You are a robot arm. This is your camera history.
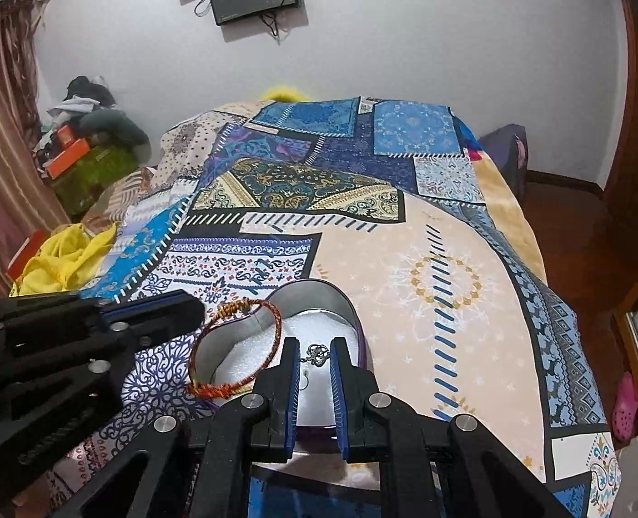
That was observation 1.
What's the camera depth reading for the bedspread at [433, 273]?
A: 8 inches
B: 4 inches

A

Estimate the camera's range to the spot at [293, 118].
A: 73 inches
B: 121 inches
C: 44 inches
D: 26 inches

D

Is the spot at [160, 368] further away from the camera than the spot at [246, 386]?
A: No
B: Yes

B

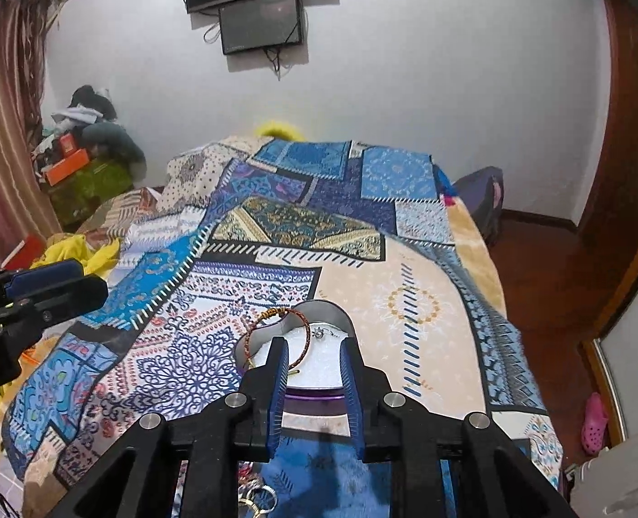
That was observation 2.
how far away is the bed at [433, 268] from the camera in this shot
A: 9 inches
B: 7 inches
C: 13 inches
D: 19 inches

C

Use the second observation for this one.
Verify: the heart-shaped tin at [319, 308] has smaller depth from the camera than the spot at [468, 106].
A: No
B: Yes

B

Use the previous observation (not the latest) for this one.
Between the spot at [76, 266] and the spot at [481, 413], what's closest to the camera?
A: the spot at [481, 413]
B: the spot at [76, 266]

A

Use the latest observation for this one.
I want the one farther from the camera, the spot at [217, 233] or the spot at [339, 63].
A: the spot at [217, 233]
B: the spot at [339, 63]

B

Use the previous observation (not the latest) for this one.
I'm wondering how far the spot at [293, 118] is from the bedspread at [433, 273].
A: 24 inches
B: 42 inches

A

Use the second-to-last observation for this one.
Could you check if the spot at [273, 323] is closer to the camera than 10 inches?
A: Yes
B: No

A

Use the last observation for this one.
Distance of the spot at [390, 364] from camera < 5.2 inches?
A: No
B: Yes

A

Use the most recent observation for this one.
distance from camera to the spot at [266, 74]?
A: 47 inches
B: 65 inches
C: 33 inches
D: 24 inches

A

